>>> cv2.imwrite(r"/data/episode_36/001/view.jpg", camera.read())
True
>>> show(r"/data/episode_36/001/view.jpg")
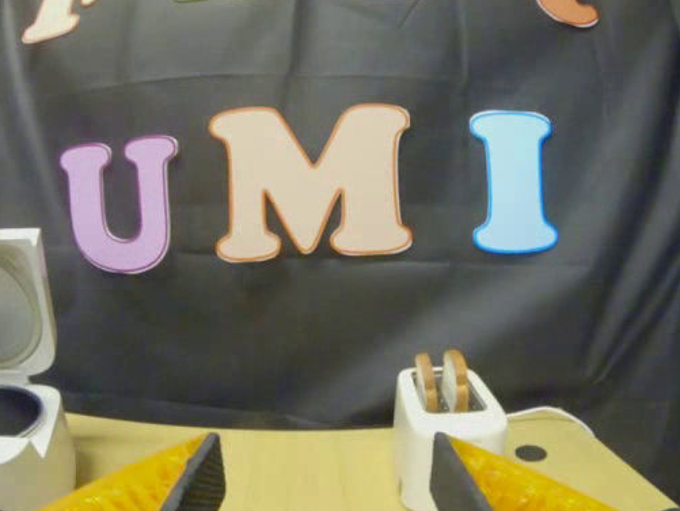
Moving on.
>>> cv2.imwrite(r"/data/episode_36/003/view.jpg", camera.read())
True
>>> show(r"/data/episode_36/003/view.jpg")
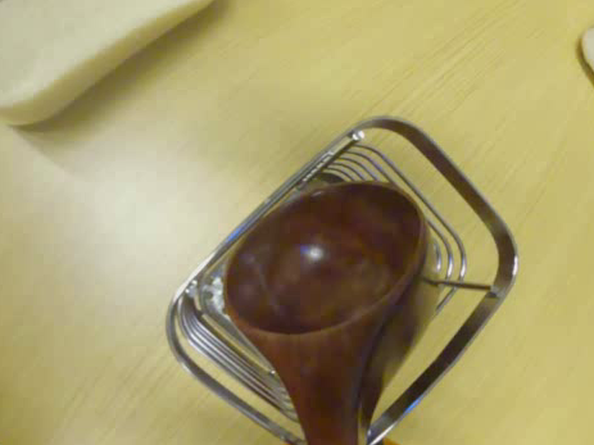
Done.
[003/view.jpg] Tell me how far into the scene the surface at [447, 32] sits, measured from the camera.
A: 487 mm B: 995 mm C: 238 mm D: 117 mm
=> C
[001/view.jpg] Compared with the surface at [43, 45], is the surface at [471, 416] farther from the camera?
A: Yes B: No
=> B
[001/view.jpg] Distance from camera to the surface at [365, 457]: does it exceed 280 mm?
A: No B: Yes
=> B
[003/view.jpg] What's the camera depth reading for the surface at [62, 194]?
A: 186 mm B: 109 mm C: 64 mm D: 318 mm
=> A
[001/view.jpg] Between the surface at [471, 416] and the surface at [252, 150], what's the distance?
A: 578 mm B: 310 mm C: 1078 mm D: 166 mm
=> A
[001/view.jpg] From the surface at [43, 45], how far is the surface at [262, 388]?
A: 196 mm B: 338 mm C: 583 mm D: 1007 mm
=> D
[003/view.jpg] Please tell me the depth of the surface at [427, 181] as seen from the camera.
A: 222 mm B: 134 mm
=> A
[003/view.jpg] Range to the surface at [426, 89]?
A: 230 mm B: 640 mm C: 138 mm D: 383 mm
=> A
